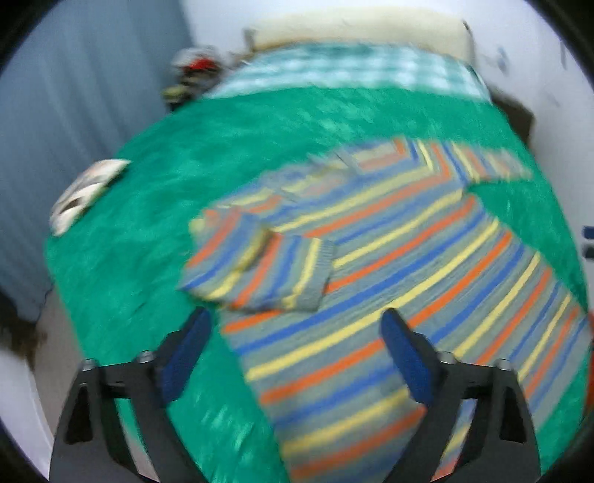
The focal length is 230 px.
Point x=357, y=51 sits 40.3in from the camera.
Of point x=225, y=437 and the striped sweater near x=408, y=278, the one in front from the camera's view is point x=225, y=437.
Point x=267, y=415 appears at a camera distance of 6.0in.
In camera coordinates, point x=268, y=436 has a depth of 5.5in.
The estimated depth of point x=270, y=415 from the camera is 6.0in.
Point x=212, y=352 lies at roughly 7.8in from the camera.
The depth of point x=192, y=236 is 12.4in.
